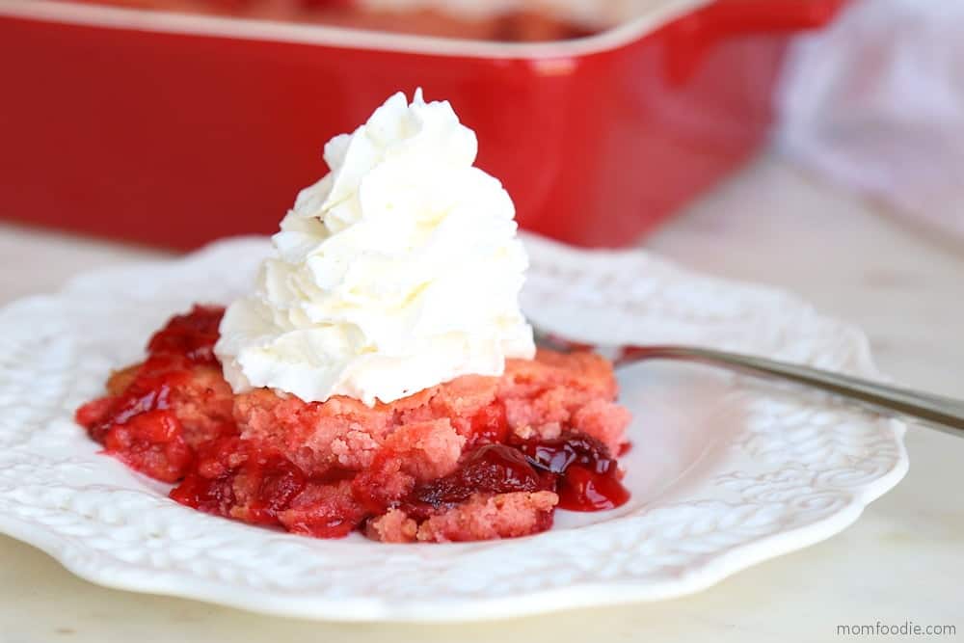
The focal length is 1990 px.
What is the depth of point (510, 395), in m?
0.42
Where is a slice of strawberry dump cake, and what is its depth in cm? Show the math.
Pixel: (377, 363)
Edges: (80, 417), (604, 360)
Span in the image = sqrt((604 - 80)^2 + (417 - 360)^2) = 527 px
Actual span ≈ 10.8 cm
Distance = focal length * actual span / span in the image = 1990 * 10.8 / 527 = 40.8 cm
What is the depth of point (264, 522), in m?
0.39
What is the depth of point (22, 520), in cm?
36.5
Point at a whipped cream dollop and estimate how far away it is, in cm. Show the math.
Pixel: (386, 269)
Edges: (241, 390), (475, 139)
Span in the image = sqrt((475 - 241)^2 + (390 - 139)^2) = 343 px
Actual span ≈ 7.0 cm
Distance = focal length * actual span / span in the image = 1990 * 7.0 / 343 = 40.6 cm
